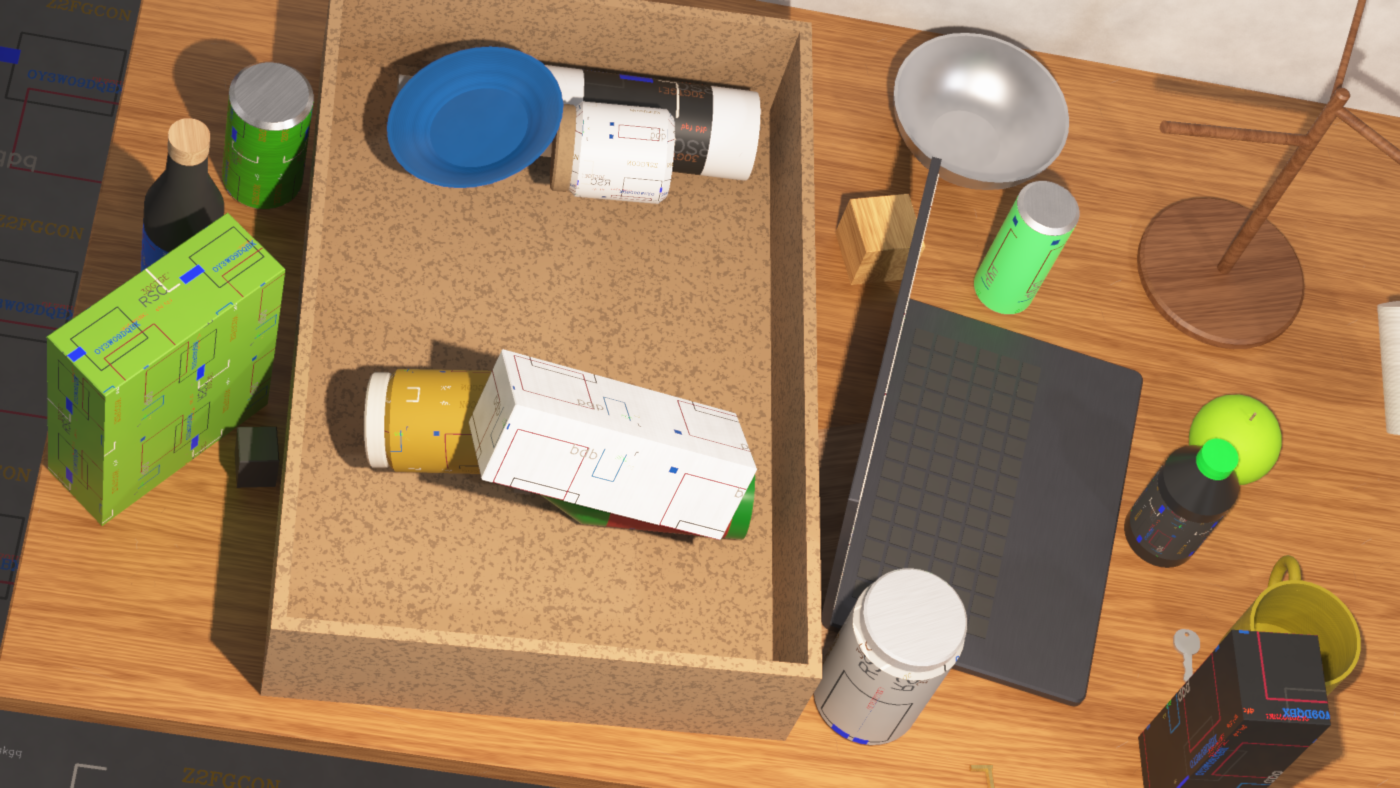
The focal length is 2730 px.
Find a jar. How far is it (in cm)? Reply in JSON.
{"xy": [613, 152], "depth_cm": 219.2}
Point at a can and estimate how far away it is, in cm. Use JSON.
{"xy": [1026, 247], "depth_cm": 224.2}
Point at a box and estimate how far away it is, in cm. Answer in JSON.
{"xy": [1239, 715], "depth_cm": 195.6}
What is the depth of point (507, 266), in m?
2.253
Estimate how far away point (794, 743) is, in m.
2.095
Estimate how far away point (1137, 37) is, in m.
2.457
